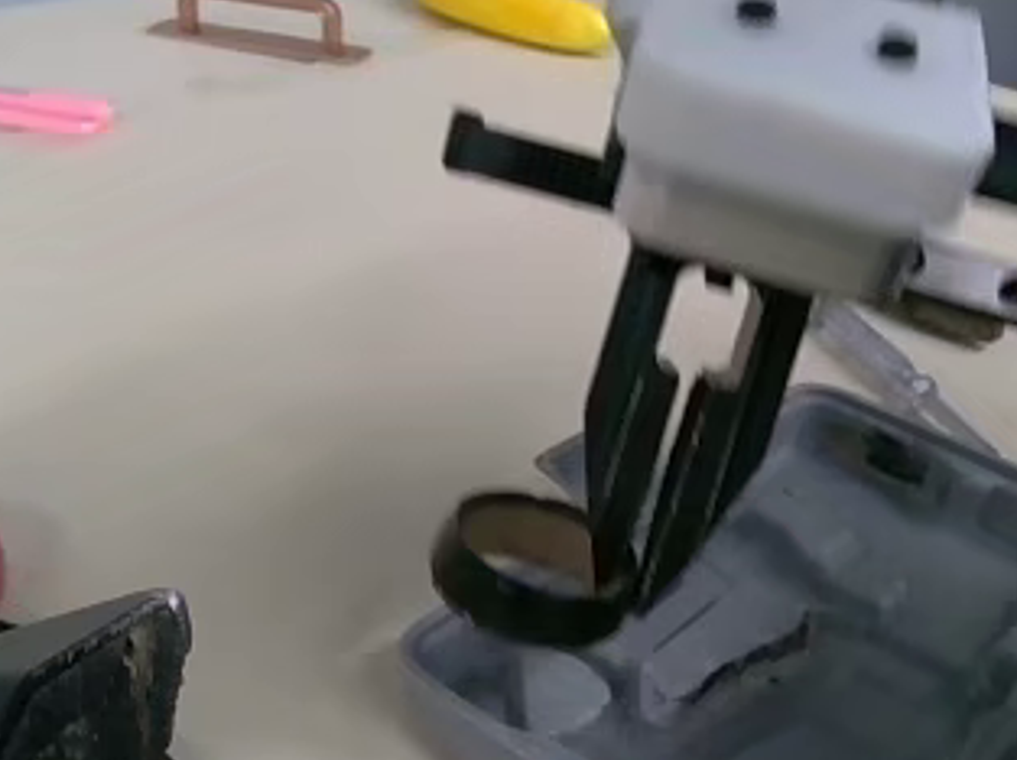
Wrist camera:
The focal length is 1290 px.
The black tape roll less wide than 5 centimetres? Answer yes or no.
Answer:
yes
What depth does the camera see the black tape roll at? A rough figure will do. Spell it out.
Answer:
twenty-six centimetres
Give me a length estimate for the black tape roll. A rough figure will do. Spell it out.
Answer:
four centimetres
